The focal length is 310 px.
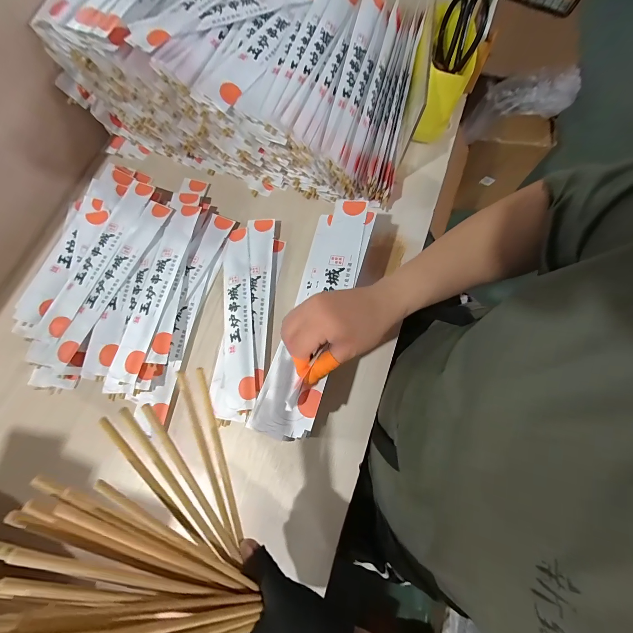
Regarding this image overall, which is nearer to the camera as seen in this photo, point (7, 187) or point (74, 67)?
point (74, 67)

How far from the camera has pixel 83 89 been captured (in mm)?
478

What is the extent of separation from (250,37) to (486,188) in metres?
0.85

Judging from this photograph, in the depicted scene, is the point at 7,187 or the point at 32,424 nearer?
the point at 32,424

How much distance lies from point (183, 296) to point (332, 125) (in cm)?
31.8

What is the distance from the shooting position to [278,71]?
0.42 m

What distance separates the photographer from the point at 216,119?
17.16 inches

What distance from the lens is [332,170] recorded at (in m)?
0.44

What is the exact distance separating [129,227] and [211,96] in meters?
0.22

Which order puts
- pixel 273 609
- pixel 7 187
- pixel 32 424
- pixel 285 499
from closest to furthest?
pixel 273 609, pixel 285 499, pixel 32 424, pixel 7 187

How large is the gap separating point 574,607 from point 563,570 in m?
0.01

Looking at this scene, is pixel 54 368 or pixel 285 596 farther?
pixel 54 368

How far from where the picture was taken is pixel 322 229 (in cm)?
40.9

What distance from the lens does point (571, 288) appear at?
223 millimetres

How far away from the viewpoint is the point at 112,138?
21.15 inches

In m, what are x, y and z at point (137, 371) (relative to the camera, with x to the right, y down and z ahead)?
(-0.236, 0.072, 0.409)

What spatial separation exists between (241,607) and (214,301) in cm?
35.1

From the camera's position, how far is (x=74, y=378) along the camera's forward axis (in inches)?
17.56

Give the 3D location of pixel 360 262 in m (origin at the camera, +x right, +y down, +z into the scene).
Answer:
(0.055, -0.067, 0.386)

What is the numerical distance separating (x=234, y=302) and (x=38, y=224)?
0.43 meters

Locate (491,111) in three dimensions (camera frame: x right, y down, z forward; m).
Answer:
(0.411, -0.482, 0.729)

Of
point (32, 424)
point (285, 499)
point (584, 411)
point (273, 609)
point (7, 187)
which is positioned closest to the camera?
point (584, 411)

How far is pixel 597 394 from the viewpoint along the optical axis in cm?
19.1
